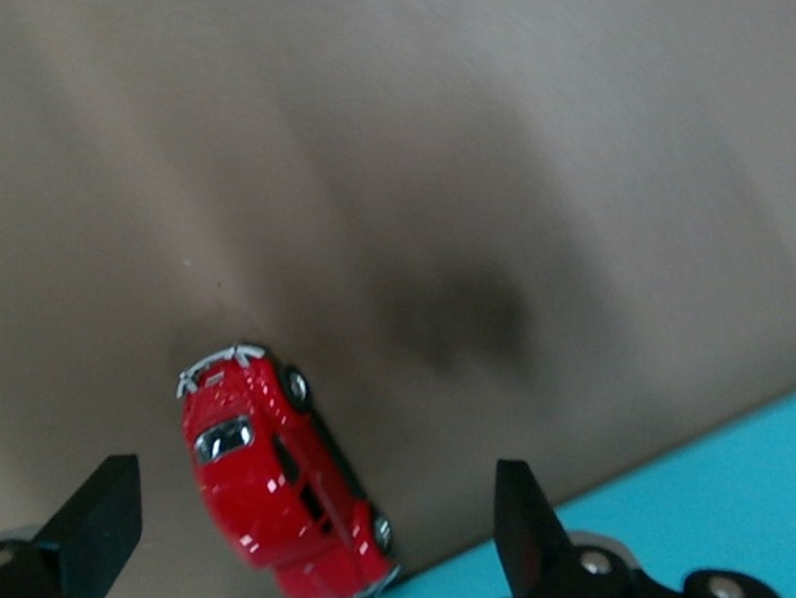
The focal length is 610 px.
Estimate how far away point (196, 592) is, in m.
0.269
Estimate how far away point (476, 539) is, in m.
0.241
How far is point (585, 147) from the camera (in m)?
0.199
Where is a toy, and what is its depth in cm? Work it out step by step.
Location: (282, 490)
Opposite edges: (215, 519), (336, 448)
Span in pixels = √((336 − 215)² + (519 − 448)²) = 140 px
Actual span ≈ 5.1 cm
Depth = focal length × actual span / span in pixels = 610 × 5.1 / 140 = 22.2 cm
